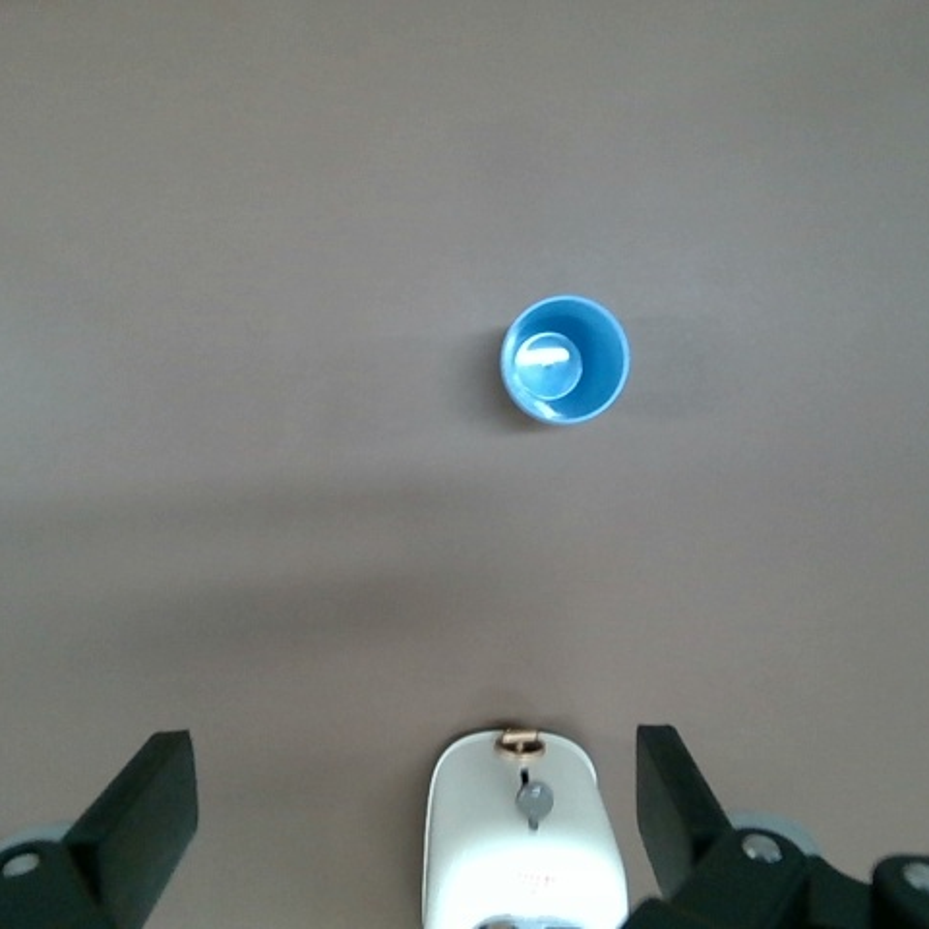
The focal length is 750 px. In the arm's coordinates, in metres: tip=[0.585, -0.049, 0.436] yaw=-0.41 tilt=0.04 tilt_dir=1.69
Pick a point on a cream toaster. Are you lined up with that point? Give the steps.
Cream toaster: pixel (529, 839)
Where the gripper would land: (459, 499)
Offset right in the image ≈ 0.045 m
Offset up in the image ≈ -0.202 m
Image right, in the arm's axes = (cos(yaw), sin(yaw)) = (cos(-0.41), sin(-0.41)) = (0.917, -0.399)
Image up, in the arm's axes = (-sin(yaw), cos(yaw)) = (0.399, 0.917)
Move = offset right · image right + offset up · image up = 0.045 · (0.917, -0.399) + (-0.202) · (0.399, 0.917) = (-0.039, -0.203) m
New position = tip + move = (0.585, -0.049) + (-0.039, -0.203) = (0.546, -0.252) m
Length of the move = √((-0.039)² + (-0.203)²) = 0.207 m
Lined up (within 0.02 m)? 0.207 ≥ 0.02, so no
